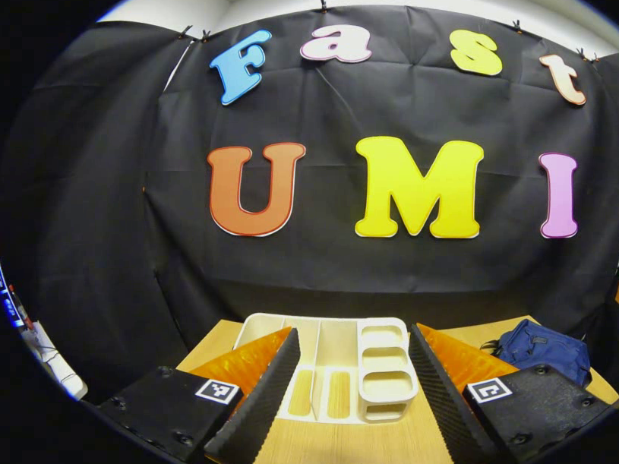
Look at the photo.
As the crow flies, the white plastic bookshelf seen at (339, 367) to the blue schoolbag seen at (548, 347) is 49.1 centimeters.
Between the point at (187, 96) and the blue schoolbag seen at (548, 347), the object deeper in the scene is the point at (187, 96).
The distance between the lens and the white plastic bookshelf seen at (339, 367) is 47.8 centimeters.
Measured from the camera, the farther of the point at (178, 201) and the point at (318, 99) is the point at (178, 201).
The segment joining the point at (330, 168) and the point at (187, 96) has a length of 62.0 centimeters.
The picture puts the point at (330, 168) at a depth of 58.1 centimeters.
The camera is separated from the point at (339, 180) by 57.9 centimeters.
